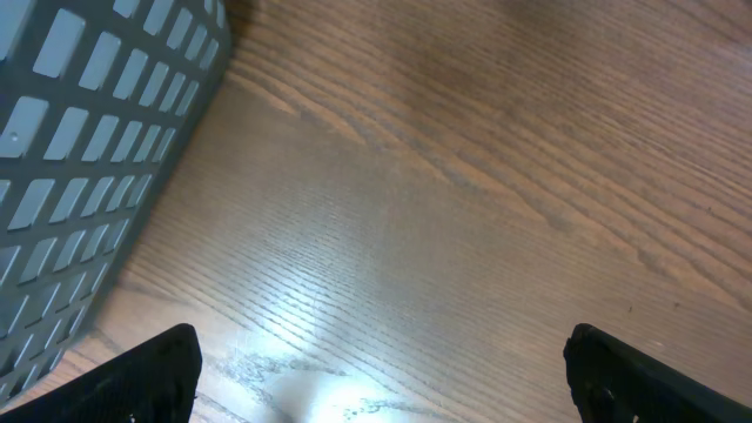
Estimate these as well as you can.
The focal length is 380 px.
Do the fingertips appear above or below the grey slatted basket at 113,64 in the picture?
The fingertips appear below the grey slatted basket at 113,64 in the picture.
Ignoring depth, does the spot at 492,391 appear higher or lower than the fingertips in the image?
The spot at 492,391 is lower in the image.
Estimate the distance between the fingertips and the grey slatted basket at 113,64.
I'd put it at 7.1 in.
